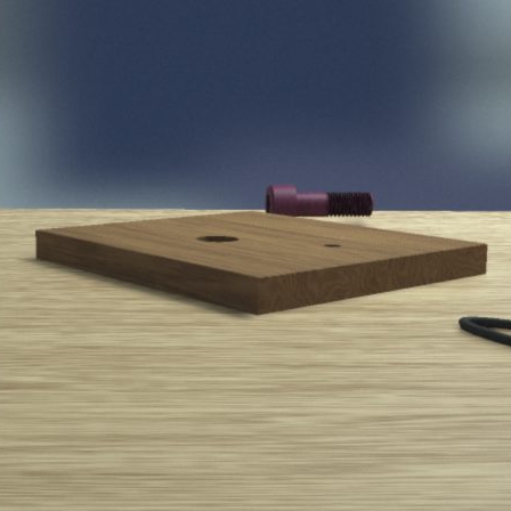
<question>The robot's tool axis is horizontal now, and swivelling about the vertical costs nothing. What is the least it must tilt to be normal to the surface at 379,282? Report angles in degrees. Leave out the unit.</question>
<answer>0</answer>
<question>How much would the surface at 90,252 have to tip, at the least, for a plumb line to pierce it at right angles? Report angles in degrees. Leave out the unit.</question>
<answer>90</answer>
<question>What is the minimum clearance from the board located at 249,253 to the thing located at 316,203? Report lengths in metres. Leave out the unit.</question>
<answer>0.050</answer>
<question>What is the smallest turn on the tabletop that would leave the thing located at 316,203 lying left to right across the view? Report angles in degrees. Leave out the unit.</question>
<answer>10</answer>
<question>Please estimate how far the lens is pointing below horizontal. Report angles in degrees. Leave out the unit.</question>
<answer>9</answer>
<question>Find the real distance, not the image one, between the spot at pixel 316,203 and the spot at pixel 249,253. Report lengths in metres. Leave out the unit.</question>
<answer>0.261</answer>
